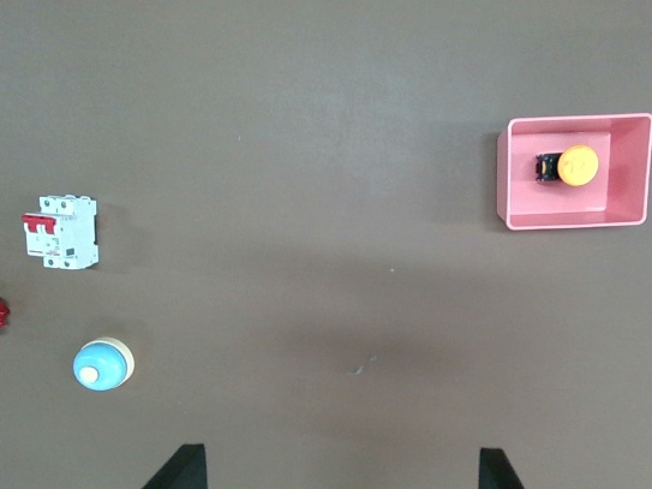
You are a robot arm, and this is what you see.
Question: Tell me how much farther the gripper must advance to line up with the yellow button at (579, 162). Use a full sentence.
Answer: The gripper's remaining advance to be level with the yellow button at (579, 162) is 12 inches.

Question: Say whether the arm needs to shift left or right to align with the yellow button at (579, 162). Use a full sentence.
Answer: In the photo, the yellow button at (579, 162) is found to the right of the gripper.

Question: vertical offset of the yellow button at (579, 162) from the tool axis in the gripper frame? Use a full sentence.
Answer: For the arm to point straight at the yellow button at (579, 162), its up/down shift in the gripper's frame is 6 inches up.

